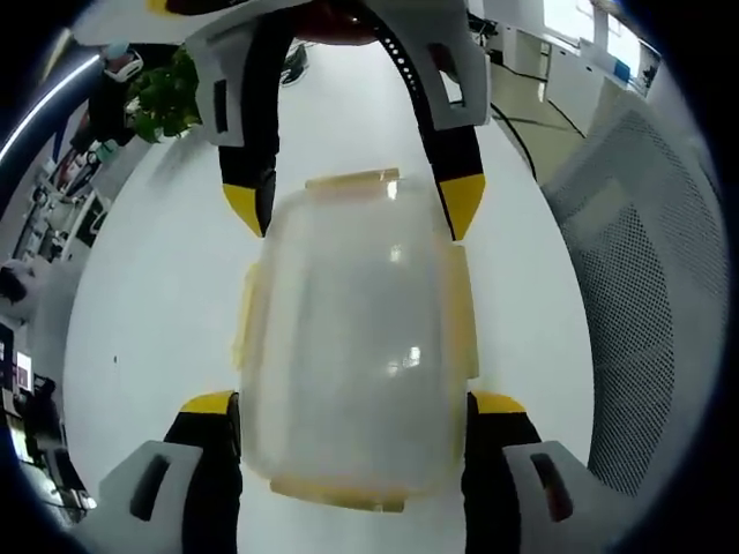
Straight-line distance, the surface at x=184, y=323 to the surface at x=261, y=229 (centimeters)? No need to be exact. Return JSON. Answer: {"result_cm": 19}
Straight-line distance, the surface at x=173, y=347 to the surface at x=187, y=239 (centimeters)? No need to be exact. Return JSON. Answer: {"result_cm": 16}
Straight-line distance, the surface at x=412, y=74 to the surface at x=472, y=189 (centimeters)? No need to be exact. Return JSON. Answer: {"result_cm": 6}
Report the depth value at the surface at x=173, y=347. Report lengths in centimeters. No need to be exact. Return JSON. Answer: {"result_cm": 21}
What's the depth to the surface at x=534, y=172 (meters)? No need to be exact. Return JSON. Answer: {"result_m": 0.22}
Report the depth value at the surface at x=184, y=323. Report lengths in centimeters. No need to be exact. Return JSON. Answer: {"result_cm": 22}
